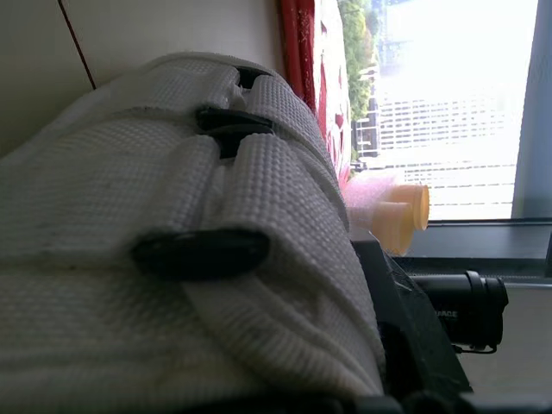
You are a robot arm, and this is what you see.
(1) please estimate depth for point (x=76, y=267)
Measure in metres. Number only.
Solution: 0.065
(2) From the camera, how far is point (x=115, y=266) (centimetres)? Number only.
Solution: 6.5
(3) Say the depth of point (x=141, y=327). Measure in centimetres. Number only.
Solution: 6.3
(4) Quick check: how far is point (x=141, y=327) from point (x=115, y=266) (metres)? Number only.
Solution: 0.013
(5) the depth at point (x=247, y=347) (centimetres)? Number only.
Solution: 6.3
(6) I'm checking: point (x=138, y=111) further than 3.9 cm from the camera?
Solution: Yes
